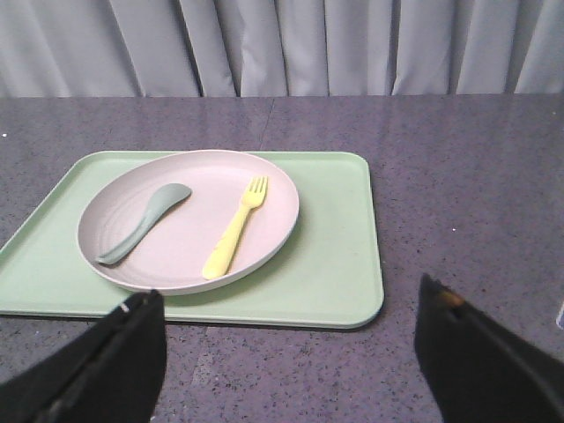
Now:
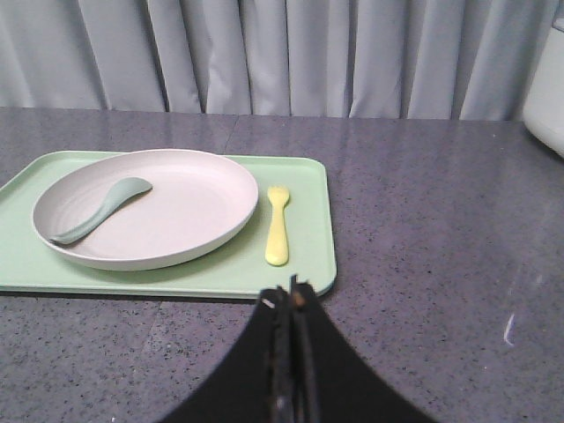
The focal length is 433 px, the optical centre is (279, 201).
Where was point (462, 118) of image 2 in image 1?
[518, 92]
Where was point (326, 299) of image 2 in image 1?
[373, 324]
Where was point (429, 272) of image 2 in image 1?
[483, 291]
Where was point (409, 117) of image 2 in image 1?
[458, 92]
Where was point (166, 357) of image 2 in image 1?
[214, 391]
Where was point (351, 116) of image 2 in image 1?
[394, 94]
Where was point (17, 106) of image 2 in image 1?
[53, 96]
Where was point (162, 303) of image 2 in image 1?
[208, 328]
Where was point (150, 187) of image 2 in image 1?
[190, 193]
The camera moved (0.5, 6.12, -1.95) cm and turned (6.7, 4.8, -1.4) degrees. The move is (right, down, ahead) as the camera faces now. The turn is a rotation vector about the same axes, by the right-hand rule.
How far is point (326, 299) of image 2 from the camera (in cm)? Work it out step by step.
Match in image 1: (373, 324)
Lens distortion: small
Corrected for the turn = (373, 324) rotated by (-6.7, -4.8, 1.4) degrees = (335, 381)
Shift in y = 381 - 299 = 82 px
Pixels from centre = 381 - 201 = 180 px
Depth = (focal length · move down - pixels from centre · move ahead) / shift = (433 · 6.12 - 180 · (-1.95)) / 82 = (2649.96 - (-351)) / 82 = 3000.96 / 82 = 36.6 cm
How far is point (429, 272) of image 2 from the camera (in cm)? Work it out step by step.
Match in image 1: (483, 291)
Lens distortion: small
Corrected for the turn = (483, 291) rotated by (-6.7, -4.8, 1.4) degrees = (443, 346)
Shift in y = 346 - 272 = 74 px
Pixels from centre = 346 - 201 = 145 px
Depth = (focal length · move down - pixels from centre · move ahead) / shift = (433 · 6.12 - 145 · (-1.95)) / 74 = (2649.96 - (-282.75)) / 74 = 2932.71 / 74 = 39.6 cm
